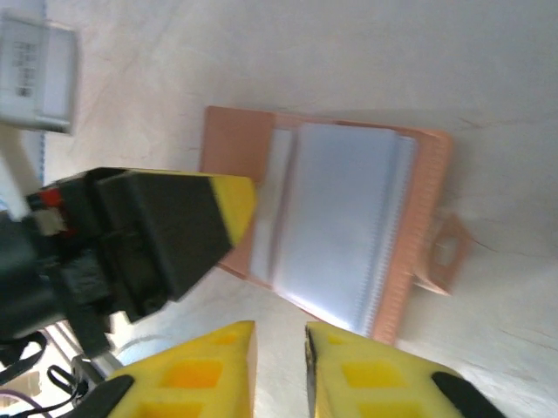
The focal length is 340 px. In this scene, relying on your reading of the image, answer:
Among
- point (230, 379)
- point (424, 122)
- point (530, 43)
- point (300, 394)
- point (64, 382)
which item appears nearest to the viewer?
point (230, 379)

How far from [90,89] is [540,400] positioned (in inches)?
17.27

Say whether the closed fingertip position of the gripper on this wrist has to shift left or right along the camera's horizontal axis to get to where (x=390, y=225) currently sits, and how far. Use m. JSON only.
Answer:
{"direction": "right", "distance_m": 0.048}

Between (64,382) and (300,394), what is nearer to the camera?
(300,394)

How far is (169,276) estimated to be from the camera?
147 millimetres

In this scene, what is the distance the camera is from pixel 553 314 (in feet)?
0.409

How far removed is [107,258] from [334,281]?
10.5cm

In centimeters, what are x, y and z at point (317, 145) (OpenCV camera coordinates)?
(2.2, -3.3, 17.8)

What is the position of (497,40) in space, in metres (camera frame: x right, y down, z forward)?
(0.086, -0.066, 0.132)

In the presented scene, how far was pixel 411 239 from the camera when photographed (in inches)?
5.64

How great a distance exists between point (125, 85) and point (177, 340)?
0.776 feet

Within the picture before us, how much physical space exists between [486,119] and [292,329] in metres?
0.147

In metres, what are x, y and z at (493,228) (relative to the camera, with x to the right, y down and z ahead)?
(0.087, 0.007, 0.136)

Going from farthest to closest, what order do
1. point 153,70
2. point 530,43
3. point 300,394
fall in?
point 153,70, point 300,394, point 530,43

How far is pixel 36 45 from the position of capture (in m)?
0.129

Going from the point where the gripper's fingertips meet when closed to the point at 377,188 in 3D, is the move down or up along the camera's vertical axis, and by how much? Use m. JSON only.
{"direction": "up", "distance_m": 0.045}

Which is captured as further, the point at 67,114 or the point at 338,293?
the point at 338,293

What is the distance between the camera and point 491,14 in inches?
5.22

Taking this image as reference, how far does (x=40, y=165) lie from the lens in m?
0.497

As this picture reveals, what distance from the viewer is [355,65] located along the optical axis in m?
0.170

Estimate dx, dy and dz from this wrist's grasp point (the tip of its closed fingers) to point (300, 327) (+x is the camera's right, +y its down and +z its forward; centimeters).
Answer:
(1.3, 3.4, 10.8)

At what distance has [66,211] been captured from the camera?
13.3 cm

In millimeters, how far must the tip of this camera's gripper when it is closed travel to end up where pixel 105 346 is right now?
78

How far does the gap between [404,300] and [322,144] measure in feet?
0.278

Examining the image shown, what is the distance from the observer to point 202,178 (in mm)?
155

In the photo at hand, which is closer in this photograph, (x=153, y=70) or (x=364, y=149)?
(x=364, y=149)

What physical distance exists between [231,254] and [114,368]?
24.3cm
